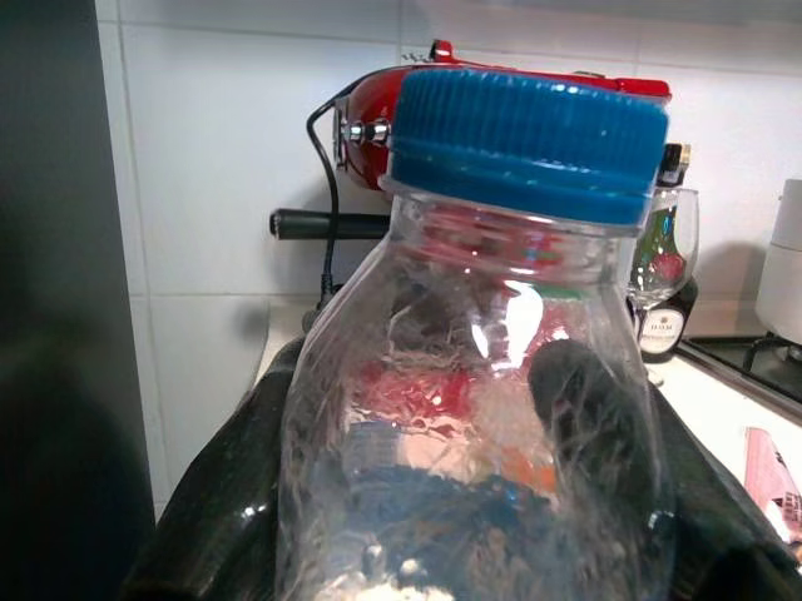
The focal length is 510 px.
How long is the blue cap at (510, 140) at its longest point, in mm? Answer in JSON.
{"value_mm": 34}
